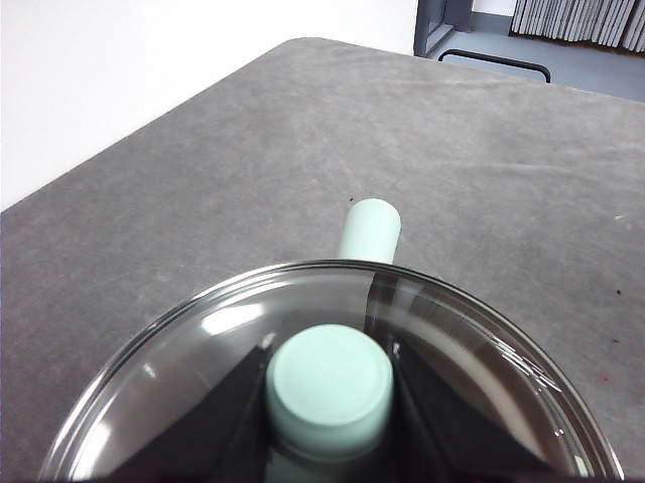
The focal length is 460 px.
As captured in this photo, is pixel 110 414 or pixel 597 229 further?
pixel 597 229

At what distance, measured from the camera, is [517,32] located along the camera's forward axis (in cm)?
284.2

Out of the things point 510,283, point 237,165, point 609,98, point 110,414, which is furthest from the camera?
point 609,98

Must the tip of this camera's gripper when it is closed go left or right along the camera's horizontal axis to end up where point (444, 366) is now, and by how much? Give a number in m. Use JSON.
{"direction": "right", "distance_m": 0.039}

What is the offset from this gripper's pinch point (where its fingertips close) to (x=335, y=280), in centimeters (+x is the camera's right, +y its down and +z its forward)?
(0.1, -1.5, 5.4)

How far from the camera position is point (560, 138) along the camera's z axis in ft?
1.79

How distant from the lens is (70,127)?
0.48 meters

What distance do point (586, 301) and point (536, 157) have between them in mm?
207

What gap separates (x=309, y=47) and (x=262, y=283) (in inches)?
26.18

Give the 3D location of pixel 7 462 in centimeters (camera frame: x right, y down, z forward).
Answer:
(-19.6, 13.4, 27.5)

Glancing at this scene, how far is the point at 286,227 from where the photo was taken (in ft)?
1.42

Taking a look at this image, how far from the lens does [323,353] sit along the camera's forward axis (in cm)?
10.7

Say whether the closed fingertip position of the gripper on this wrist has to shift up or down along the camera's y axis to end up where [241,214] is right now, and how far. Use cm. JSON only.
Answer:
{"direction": "up", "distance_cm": 5.6}

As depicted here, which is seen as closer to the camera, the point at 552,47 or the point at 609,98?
the point at 609,98

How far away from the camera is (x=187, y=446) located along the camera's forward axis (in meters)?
0.07

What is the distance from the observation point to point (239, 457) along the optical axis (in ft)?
0.28

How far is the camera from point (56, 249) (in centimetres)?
40.8

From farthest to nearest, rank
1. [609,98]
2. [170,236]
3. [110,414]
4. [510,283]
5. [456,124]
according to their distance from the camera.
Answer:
[609,98]
[456,124]
[170,236]
[510,283]
[110,414]

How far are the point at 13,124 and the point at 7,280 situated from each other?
0.15 metres

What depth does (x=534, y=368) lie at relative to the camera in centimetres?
15.2

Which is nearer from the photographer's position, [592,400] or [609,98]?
[592,400]

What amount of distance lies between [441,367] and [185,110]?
1.764ft

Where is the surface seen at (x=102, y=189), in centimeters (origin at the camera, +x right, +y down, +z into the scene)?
(-23.4, -5.4, 47.2)

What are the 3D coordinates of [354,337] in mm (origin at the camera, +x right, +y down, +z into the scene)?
(6, 23, 110)

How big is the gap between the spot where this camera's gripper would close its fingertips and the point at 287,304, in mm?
54

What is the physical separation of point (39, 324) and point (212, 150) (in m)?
0.26

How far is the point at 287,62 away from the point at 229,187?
0.32 m
